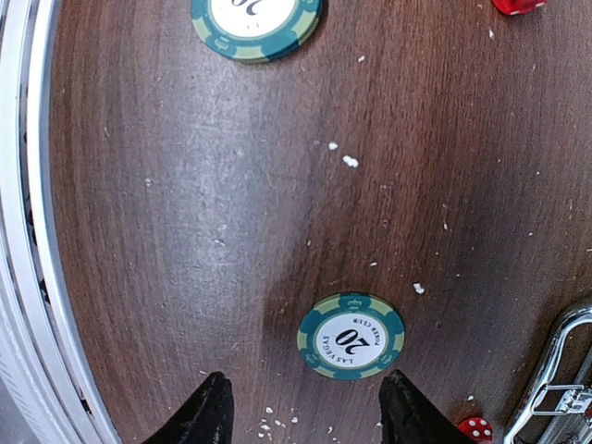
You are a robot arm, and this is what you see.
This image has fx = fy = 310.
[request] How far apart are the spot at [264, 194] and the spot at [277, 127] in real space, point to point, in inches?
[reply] Roughly 0.9in
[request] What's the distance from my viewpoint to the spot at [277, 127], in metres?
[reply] Roughly 0.093m
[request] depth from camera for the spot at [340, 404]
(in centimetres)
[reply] Roughly 12.2cm
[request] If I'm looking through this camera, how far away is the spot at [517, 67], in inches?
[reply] Roughly 3.1in
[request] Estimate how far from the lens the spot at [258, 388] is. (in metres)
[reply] Roughly 0.124m
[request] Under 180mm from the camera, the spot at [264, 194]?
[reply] Yes
